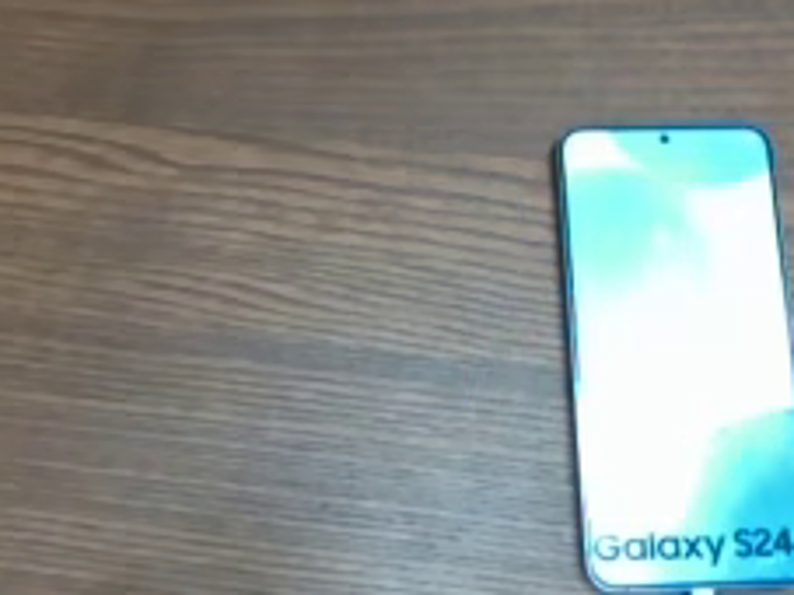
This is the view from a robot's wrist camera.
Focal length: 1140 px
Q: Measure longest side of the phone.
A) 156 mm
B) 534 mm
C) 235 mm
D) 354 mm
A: A
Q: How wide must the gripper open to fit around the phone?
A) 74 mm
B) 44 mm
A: A
